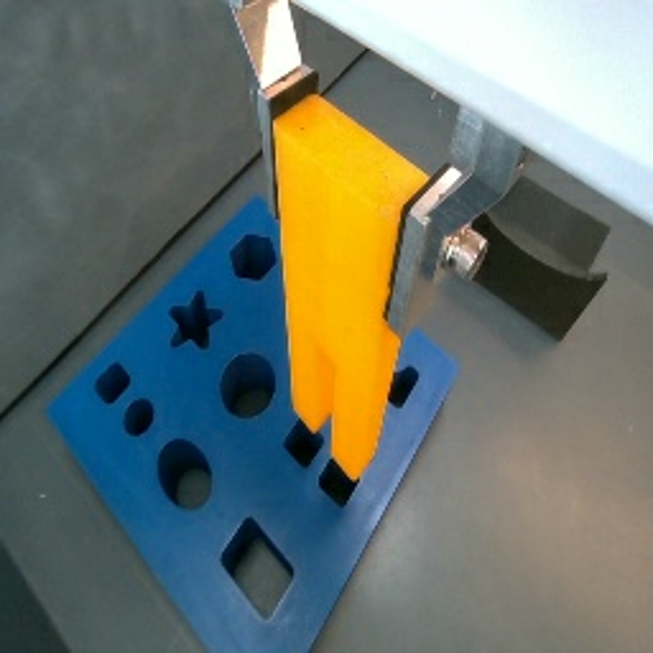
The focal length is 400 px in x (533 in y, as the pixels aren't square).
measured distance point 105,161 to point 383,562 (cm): 36.7
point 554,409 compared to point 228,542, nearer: point 228,542
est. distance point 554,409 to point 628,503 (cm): 7.5
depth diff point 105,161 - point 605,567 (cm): 7.6
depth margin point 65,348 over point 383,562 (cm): 6.2
